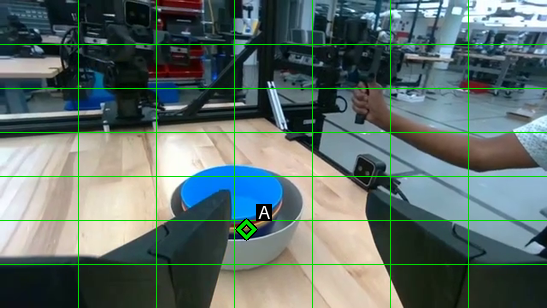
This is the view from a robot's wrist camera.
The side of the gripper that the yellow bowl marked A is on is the left.
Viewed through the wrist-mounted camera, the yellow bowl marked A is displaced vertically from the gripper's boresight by 11.0 centimeters down.
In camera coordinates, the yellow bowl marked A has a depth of 28.2 centimeters.
